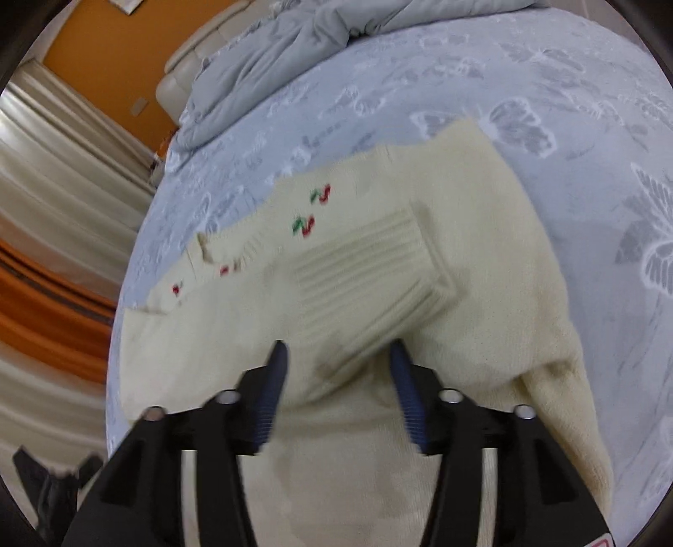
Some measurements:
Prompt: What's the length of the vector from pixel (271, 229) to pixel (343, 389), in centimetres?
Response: 16.2 centimetres

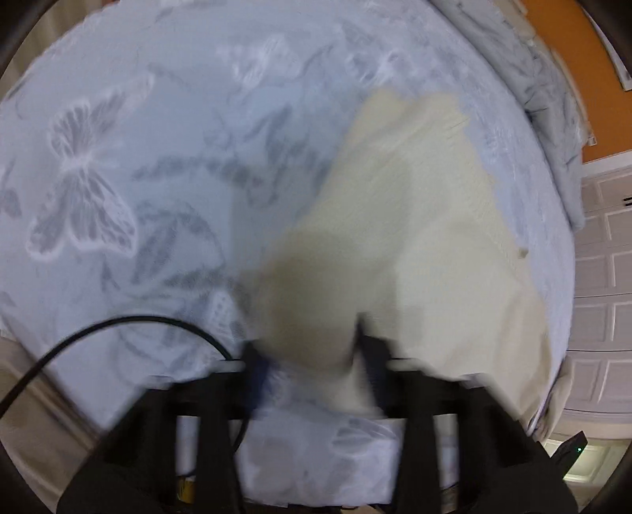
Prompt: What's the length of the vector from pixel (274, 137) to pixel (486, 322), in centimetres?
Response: 25.9 centimetres

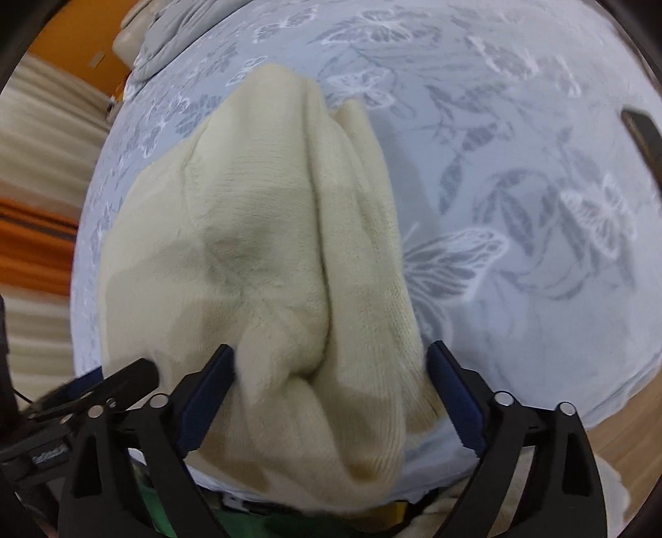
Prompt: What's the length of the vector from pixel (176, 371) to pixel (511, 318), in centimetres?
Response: 17.7 centimetres

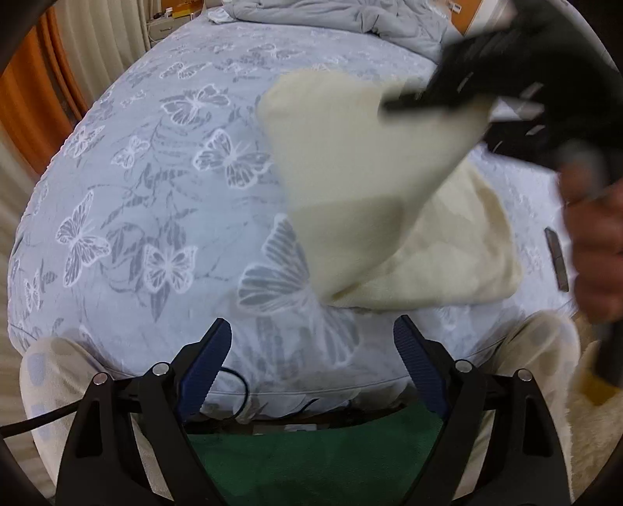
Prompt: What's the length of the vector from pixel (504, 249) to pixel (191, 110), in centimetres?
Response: 52.8 centimetres

